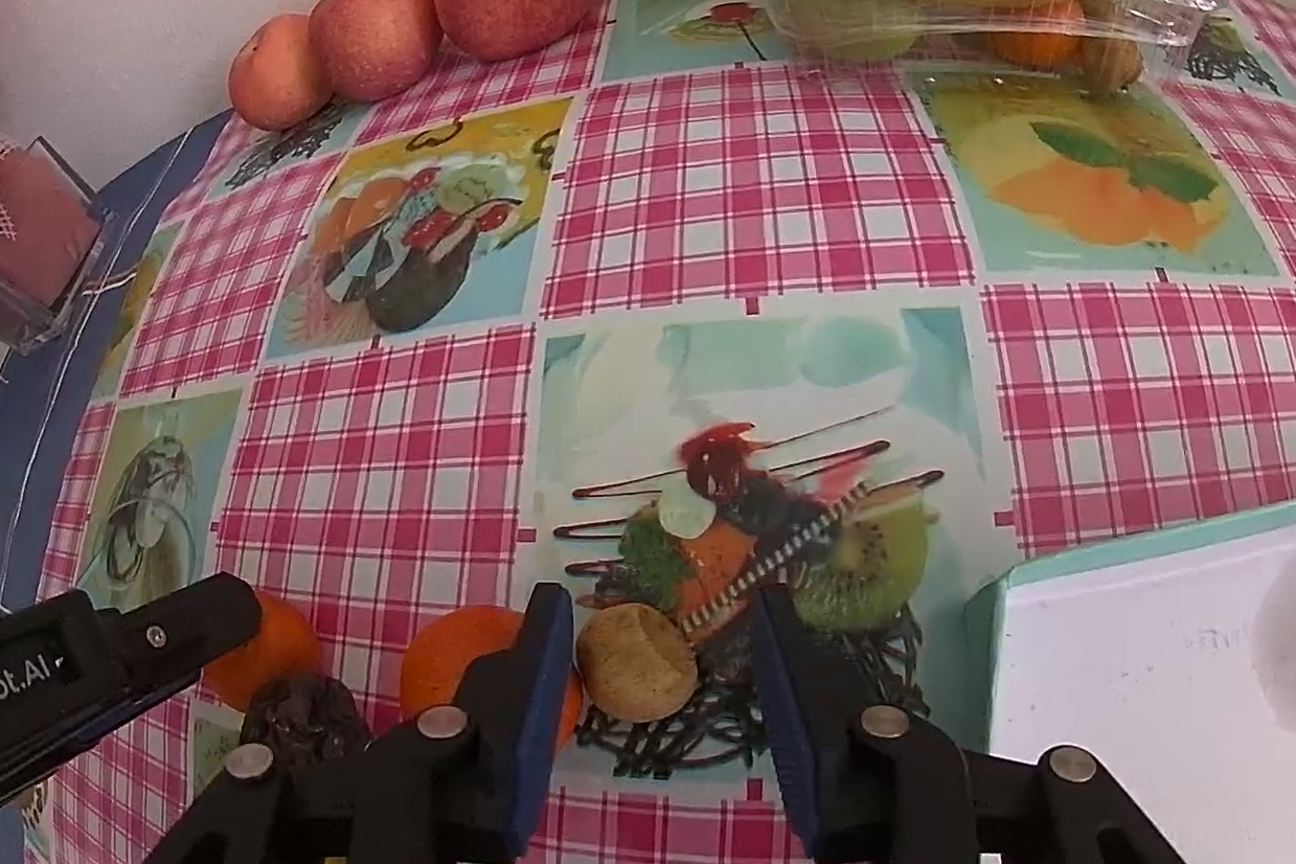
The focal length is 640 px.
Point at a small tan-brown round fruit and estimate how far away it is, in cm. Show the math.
Position in the image: (636, 665)
Endpoints: (582, 681), (687, 644)
Span in pixels = √((687 − 582)² + (681 − 644)²) = 111 px
Real span ≈ 2.3 cm
Depth = focal length × real span / span in pixels = 640 × 2.3 / 111 = 13.3 cm
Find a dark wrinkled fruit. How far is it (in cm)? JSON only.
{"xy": [304, 717], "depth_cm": 12.3}
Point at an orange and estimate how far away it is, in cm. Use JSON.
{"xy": [281, 645], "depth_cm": 14.3}
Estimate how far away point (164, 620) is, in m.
0.108
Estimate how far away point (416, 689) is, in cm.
12.0
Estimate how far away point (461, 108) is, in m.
0.254
